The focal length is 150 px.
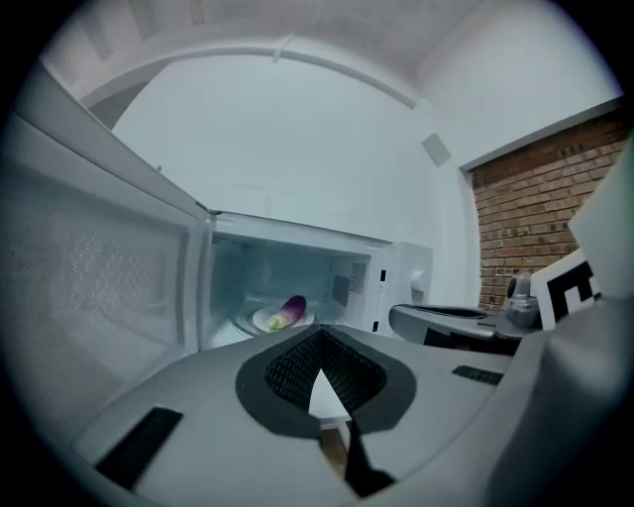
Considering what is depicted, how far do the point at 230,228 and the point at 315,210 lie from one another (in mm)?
421

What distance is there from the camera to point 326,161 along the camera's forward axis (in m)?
0.619

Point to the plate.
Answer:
(263, 320)

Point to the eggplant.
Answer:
(292,309)

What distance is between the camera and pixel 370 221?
0.650 metres

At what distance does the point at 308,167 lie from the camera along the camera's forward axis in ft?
1.950

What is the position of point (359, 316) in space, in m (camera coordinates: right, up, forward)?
(0.081, -0.129, 0.279)

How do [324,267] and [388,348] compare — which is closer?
[388,348]

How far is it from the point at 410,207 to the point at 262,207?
755 mm

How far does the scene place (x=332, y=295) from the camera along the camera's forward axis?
1.433ft

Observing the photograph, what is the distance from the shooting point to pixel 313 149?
1.999 feet

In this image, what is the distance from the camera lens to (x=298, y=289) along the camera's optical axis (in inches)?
18.27

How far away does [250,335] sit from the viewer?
224 mm

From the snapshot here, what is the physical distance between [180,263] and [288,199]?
47.8cm

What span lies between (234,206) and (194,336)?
18.49 inches

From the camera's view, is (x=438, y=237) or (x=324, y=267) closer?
(x=324, y=267)

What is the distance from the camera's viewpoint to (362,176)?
662 mm

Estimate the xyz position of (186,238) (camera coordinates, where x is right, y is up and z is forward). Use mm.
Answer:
(-159, 16, 145)

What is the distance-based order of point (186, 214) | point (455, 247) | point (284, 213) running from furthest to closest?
1. point (455, 247)
2. point (284, 213)
3. point (186, 214)
